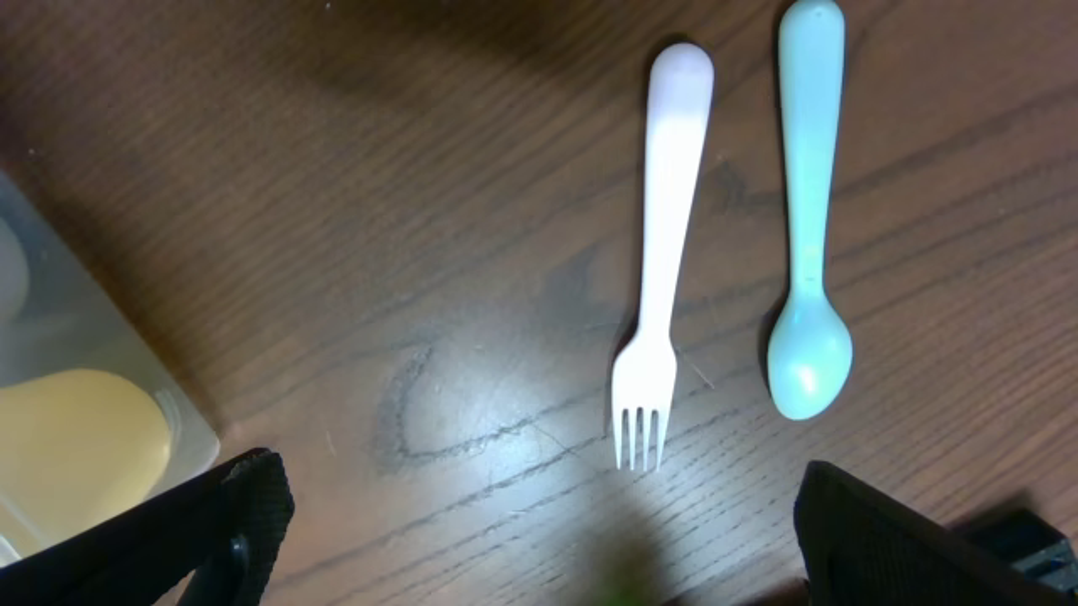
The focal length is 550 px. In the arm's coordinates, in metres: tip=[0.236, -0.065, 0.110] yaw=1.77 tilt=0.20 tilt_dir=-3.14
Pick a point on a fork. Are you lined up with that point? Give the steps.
Fork: pixel (657, 253)
Spot straight below the gripper: (523, 316)
Gap right in the picture ≈ 0.050 m
Gap up in the picture ≈ 0.027 m
Picture right, in the arm's axes = (cos(yaw), sin(yaw)) = (cos(1.77), sin(1.77)) = (-0.198, 0.980)
Picture up, in the arm's axes = (-sin(yaw), cos(yaw)) = (-0.980, -0.198)
Move = gap right × picture right + gap up × picture up = 0.050 × (-0.198, 0.980) + 0.027 × (-0.980, -0.198) = (-0.036, 0.044) m
Target = tip + move = (0.236, -0.065) + (-0.036, 0.044) = (0.200, -0.021) m
Length of the move = √((-0.036)² + 0.044²) = 0.057 m
Lined up (within 0.02 m)? 0.057 ≥ 0.02, so no
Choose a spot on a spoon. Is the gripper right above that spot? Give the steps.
Spoon: pixel (809, 221)
Spot straight below the gripper: (523, 316)
Gap right in the picture ≈ 0.107 m
Gap up in the picture ≈ 0.038 m
Picture right, in the arm's axes = (cos(yaw), sin(yaw)) = (cos(1.77), sin(1.77)) = (-0.198, 0.980)
Picture up, in the arm's axes = (-sin(yaw), cos(yaw)) = (-0.980, -0.198)
Move = gap right × picture right + gap up × picture up = 0.107 × (-0.198, 0.980) + 0.038 × (-0.980, -0.198) = (-0.058, 0.097) m
Target = tip + move = (0.236, -0.065) + (-0.058, 0.097) = (0.178, 0.032) m
Length of the move = √((-0.058)² + 0.097²) = 0.113 m
Lined up (within 0.02 m)? 0.113 ≥ 0.02, so no
